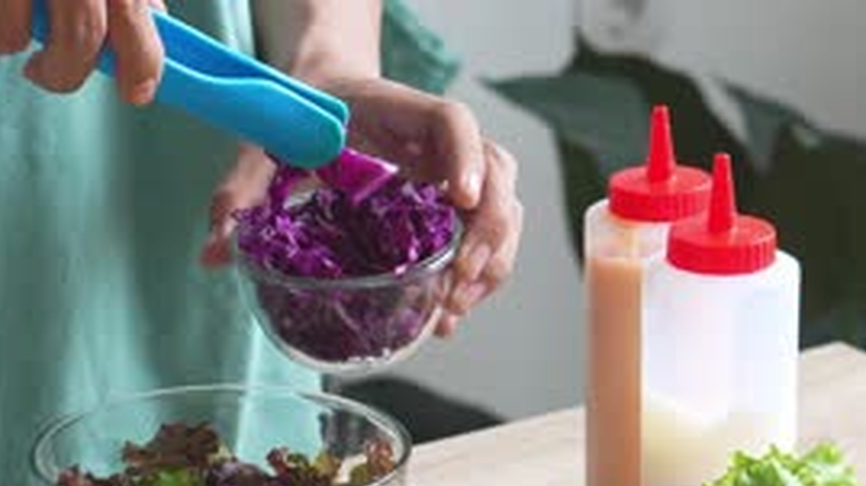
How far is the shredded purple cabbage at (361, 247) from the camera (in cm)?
224.5
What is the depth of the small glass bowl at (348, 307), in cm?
224.7
